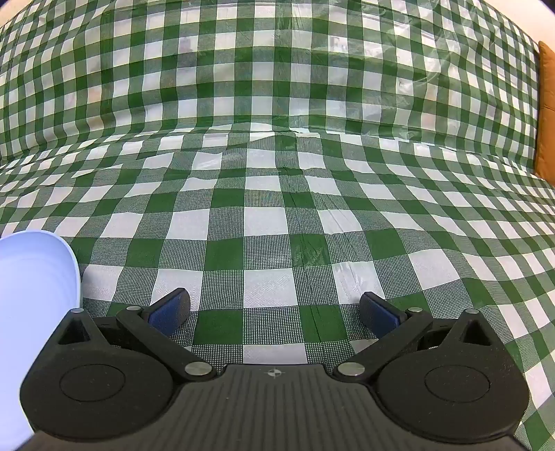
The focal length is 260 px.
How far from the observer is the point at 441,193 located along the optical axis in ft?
0.816

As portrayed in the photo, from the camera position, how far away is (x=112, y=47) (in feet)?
0.982

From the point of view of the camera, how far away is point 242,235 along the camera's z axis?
17.6cm

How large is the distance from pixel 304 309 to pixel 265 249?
0.163 ft

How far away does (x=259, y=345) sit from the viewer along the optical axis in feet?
0.391

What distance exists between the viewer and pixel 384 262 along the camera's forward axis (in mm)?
155

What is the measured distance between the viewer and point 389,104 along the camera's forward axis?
354 millimetres

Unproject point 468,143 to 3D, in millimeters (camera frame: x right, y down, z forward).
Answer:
(367, -167, 368)

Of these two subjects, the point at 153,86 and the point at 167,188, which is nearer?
the point at 167,188

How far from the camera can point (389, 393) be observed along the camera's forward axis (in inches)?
1.77

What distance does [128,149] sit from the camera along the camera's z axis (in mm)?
308

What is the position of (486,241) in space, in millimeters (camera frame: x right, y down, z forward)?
(200, 10, 185)

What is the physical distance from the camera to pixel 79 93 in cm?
33.2

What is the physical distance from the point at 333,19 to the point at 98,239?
0.429 metres

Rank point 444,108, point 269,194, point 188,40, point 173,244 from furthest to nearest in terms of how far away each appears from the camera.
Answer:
point 444,108 → point 188,40 → point 269,194 → point 173,244

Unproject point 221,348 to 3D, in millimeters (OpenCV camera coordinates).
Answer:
(-26, 57, 117)

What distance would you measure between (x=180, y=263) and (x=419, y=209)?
208 millimetres

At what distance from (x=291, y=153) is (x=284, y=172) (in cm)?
4.3

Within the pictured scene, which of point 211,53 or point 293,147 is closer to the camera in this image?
point 293,147

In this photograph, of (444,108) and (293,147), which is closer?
(293,147)

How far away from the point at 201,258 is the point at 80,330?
0.099 meters

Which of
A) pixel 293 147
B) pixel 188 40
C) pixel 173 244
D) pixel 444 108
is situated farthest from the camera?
pixel 444 108

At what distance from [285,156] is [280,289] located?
17.9 cm
